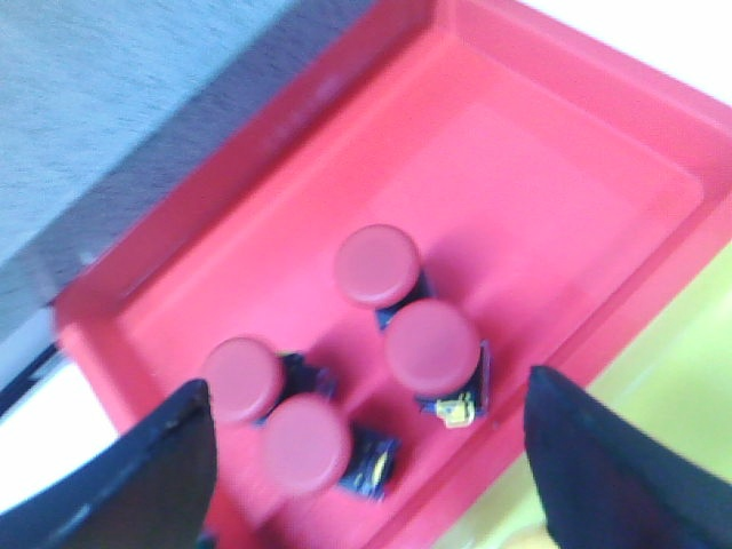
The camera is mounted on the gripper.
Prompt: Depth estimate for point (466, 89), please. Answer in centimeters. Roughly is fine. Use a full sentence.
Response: Point (466, 89) lies at roughly 35 centimeters from the camera.

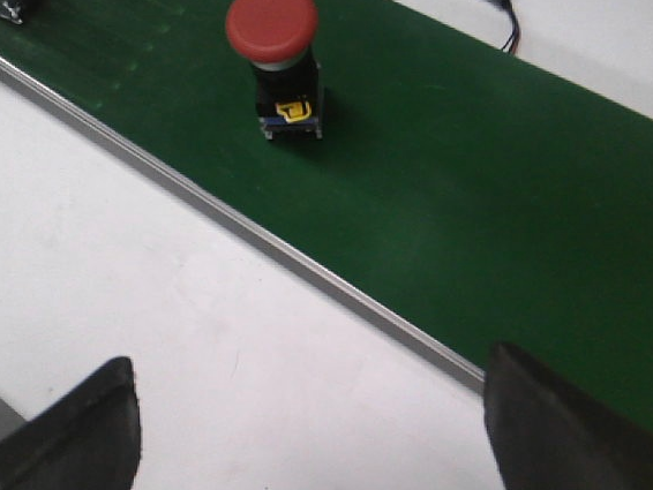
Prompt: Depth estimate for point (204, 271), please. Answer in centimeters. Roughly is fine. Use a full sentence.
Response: Point (204, 271) lies at roughly 34 centimeters from the camera.

